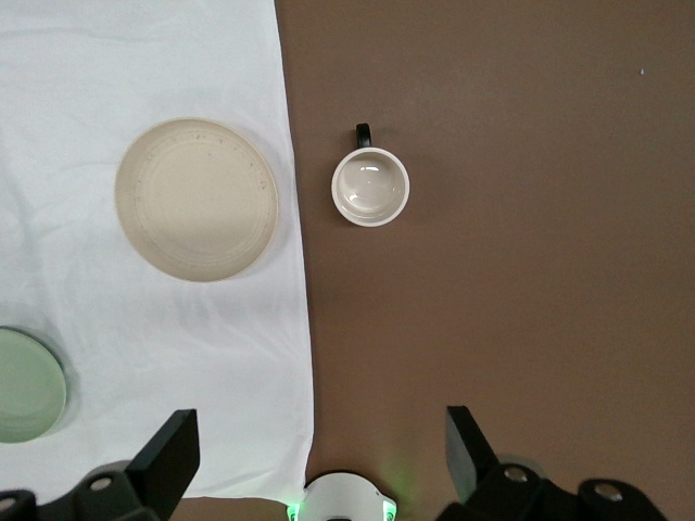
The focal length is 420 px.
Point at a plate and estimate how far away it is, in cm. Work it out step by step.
Pixel: (197, 192)
Edges: (136, 140), (255, 259)
Size in pixels = sqrt((255 - 136)**2 + (259 - 140)**2) = 168 px
Actual size ~ 22.7 cm
Depth = focal length * actual size / size in pixels = 420 * 22.7 / 168 = 56.8 cm
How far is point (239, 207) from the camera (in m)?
0.60
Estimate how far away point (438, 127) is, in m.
0.57
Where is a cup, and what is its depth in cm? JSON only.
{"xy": [370, 187], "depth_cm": 58.8}
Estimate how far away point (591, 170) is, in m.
0.58
